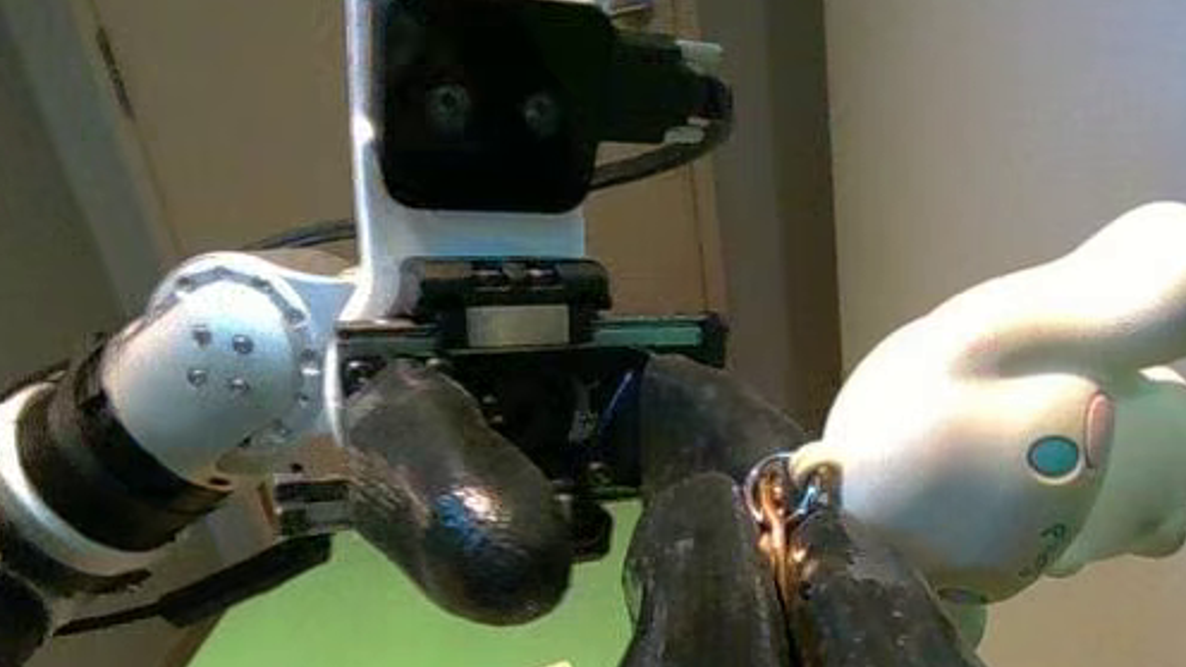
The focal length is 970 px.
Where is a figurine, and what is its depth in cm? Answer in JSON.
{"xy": [1026, 429], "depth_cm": 10.0}
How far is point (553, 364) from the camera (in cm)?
17.6
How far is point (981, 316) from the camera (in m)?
0.104
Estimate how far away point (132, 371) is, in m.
0.249
